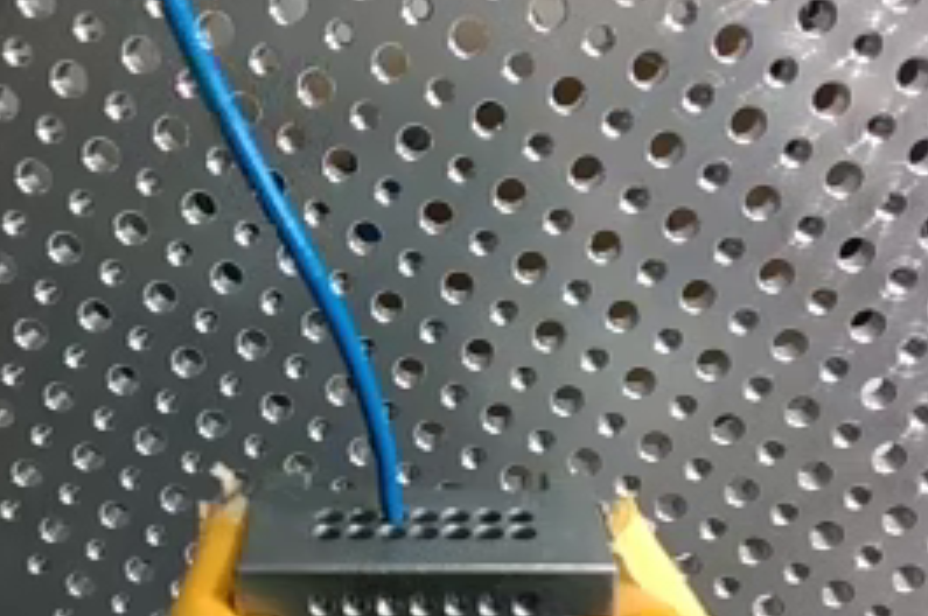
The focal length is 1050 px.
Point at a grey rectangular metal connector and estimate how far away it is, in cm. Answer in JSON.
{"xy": [478, 575], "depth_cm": 11.1}
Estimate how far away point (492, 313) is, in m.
0.29
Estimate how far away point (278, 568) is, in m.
0.11
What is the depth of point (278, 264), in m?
0.28
